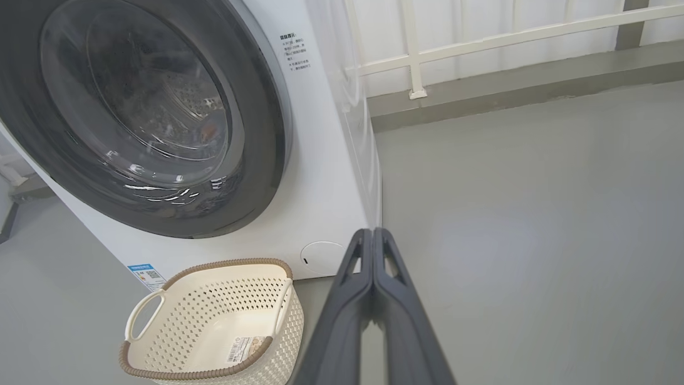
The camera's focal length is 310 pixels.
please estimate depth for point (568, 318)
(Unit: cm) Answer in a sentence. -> The estimated depth of point (568, 318) from the camera is 45.7 centimetres.
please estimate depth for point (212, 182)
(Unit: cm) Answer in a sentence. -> The estimated depth of point (212, 182) from the camera is 49.1 centimetres.
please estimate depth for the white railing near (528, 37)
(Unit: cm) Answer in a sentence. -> The estimated depth of the white railing near (528, 37) from the camera is 100.4 centimetres.
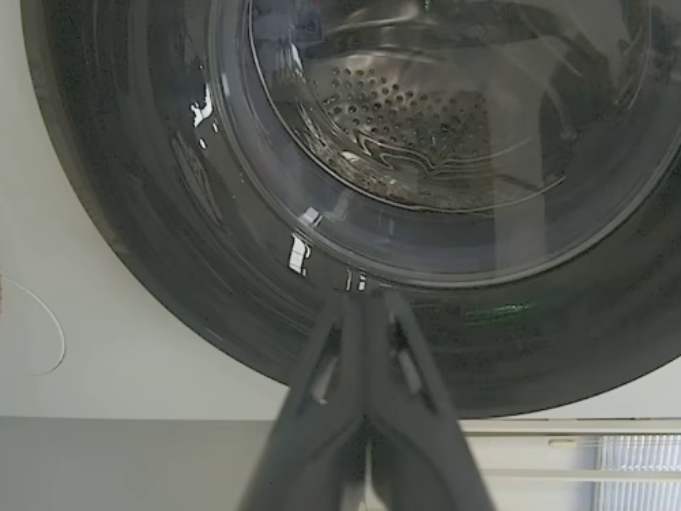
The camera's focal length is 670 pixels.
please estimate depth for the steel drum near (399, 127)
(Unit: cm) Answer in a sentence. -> The estimated depth of the steel drum near (399, 127) from the camera is 40.9 centimetres.
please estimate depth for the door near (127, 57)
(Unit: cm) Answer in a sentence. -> The estimated depth of the door near (127, 57) from the camera is 35.4 centimetres.
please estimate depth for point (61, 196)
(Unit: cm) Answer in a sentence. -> The estimated depth of point (61, 196) from the camera is 45.7 centimetres.
